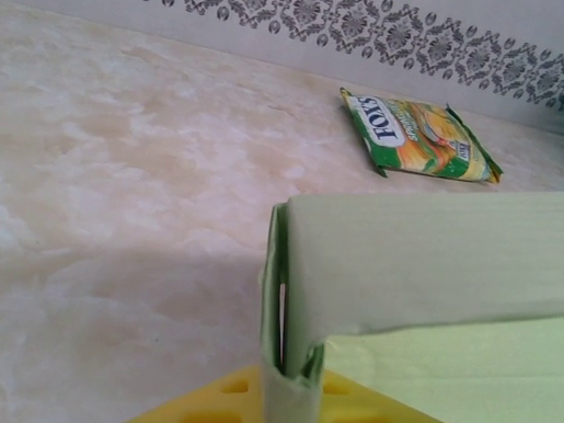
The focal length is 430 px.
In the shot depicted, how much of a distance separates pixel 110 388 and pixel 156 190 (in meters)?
0.145

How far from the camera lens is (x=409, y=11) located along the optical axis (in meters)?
0.512

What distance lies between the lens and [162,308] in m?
0.232

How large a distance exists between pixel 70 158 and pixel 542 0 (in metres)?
0.556

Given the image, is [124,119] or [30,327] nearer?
[30,327]

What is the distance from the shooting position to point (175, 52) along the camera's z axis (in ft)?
1.560

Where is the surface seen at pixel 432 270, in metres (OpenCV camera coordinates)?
(0.021, 0.008, 0.060)

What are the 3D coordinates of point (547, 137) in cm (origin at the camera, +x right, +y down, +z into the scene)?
(38.8, -10.8, 63.1)

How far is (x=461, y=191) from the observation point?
1.410ft

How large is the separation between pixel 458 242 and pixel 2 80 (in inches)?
15.39

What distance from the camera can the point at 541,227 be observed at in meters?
0.069

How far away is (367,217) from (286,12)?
480 millimetres

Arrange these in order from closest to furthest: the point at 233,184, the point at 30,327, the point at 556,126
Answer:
the point at 30,327
the point at 233,184
the point at 556,126

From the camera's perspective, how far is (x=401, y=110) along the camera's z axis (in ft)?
1.511

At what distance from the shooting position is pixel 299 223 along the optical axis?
70 mm

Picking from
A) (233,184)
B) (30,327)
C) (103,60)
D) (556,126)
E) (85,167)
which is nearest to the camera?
(30,327)

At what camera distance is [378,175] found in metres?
0.404

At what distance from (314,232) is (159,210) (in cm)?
23.6

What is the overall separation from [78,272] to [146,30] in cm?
34.7

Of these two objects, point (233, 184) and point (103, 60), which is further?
point (103, 60)

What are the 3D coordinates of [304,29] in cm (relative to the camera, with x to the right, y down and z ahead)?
(2.7, -21.1, 50.9)

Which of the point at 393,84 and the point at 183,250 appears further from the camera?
the point at 393,84

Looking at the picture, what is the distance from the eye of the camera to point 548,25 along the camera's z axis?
546mm
